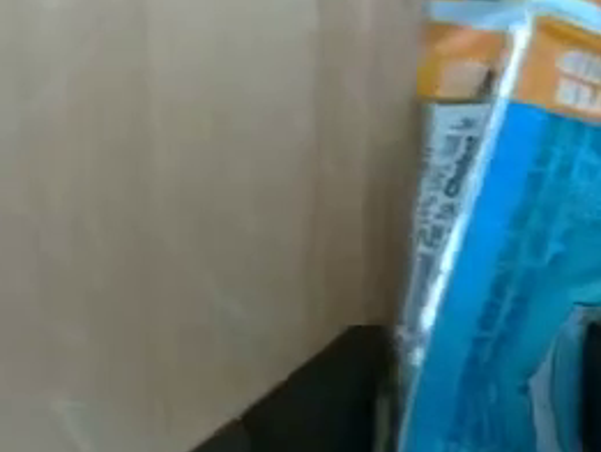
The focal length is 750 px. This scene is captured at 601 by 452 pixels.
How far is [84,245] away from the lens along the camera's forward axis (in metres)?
0.086

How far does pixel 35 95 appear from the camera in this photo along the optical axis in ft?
0.269

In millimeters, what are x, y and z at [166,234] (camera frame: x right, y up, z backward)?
(-15, -1, -86)

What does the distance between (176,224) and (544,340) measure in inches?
1.70

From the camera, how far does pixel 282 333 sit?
0.090 meters

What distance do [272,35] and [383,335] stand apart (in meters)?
0.039

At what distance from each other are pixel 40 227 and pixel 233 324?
0.077 feet

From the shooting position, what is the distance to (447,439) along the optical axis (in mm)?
82

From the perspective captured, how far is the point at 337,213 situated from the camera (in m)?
0.086

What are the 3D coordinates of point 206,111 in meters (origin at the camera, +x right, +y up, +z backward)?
(-0.010, 0.012, -0.084)

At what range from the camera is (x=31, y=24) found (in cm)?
8.0

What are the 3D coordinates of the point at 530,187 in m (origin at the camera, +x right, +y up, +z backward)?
(0.024, 0.004, -0.076)

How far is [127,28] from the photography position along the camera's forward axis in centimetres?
8.1

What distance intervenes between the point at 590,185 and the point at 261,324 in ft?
0.134

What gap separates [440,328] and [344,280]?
14 mm

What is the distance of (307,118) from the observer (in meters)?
0.084

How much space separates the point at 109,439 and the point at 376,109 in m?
0.049

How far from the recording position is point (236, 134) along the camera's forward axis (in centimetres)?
8.4
